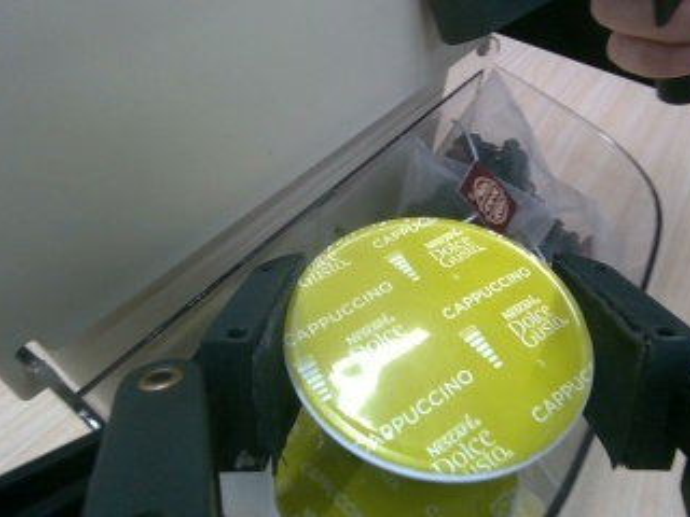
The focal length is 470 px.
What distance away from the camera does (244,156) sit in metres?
0.092

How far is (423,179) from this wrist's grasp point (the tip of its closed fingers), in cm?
4.6

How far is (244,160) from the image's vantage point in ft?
0.304

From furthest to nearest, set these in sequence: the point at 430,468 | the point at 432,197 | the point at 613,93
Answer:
1. the point at 613,93
2. the point at 432,197
3. the point at 430,468

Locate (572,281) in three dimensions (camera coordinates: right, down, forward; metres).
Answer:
(0.043, 0.004, 0.084)

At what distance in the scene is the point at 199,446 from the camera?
0.055 meters

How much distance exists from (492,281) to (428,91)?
10.0 centimetres

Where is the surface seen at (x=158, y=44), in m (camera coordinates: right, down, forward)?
(-0.027, -0.032, 0.072)

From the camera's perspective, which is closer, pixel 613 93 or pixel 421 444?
pixel 421 444

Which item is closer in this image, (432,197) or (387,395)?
(387,395)

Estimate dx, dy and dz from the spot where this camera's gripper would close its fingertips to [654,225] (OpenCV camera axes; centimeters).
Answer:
(7.2, -1.7, 1.8)

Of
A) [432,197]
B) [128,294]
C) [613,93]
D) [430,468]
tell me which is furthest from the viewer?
[613,93]

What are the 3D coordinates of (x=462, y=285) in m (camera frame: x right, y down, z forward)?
(0.020, 0.005, 0.078)

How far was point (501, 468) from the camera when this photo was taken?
0.199 feet

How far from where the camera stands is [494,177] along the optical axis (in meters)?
0.144

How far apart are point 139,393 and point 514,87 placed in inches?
6.10

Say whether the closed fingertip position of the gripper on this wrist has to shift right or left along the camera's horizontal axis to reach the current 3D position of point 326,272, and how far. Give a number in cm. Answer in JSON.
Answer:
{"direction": "left", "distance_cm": 2.2}

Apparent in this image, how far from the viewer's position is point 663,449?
68 mm

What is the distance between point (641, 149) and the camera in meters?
0.340

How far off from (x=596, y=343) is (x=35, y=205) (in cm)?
8.8

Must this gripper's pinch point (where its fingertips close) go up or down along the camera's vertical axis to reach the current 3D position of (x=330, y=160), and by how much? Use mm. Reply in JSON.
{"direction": "up", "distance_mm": 34}

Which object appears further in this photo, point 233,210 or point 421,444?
point 233,210

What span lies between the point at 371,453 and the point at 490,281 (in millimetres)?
35

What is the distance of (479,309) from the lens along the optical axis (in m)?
0.075

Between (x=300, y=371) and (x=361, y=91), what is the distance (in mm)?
73

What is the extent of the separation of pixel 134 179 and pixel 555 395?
7.3 centimetres

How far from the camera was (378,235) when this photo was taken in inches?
3.37
